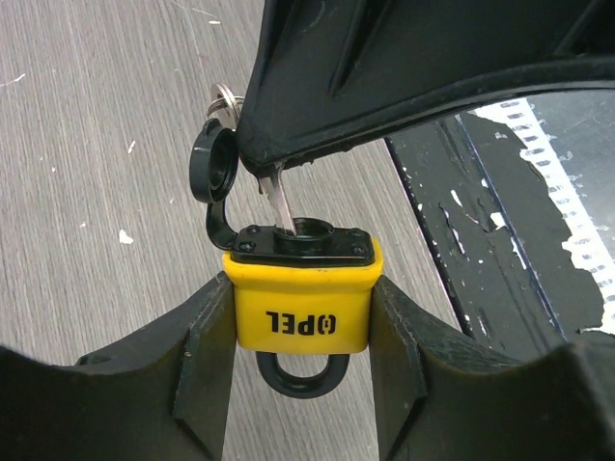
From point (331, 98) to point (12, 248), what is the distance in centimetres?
24.3

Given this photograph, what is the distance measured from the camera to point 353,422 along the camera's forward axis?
245mm

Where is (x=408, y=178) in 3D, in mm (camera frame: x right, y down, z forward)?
(74, -38, 304)

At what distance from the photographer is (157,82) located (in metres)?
0.304

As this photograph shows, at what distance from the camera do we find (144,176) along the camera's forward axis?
10.96 inches

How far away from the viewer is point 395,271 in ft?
0.916

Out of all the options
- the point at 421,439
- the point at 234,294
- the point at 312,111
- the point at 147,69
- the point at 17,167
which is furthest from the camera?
the point at 147,69

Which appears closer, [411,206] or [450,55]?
[450,55]

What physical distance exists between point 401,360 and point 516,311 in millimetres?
228

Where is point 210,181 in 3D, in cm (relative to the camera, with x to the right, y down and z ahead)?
(-2.7, -1.4, 11.6)

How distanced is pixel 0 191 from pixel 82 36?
131 millimetres

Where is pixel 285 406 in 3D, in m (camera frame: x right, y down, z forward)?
(-0.013, 0.103, 0.243)

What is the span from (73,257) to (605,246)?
14.39 inches

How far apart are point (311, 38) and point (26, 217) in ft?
0.793

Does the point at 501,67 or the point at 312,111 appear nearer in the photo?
the point at 501,67

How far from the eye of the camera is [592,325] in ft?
0.919

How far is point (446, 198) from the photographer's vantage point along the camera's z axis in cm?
30.2

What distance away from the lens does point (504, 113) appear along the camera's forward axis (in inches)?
13.08

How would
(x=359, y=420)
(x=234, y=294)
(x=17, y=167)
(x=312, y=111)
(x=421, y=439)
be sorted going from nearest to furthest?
1. (x=421, y=439)
2. (x=312, y=111)
3. (x=234, y=294)
4. (x=359, y=420)
5. (x=17, y=167)

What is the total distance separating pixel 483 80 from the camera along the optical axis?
79 millimetres

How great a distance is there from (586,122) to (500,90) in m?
0.334

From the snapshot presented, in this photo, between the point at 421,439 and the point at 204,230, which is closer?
the point at 421,439

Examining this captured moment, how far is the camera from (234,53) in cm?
32.1
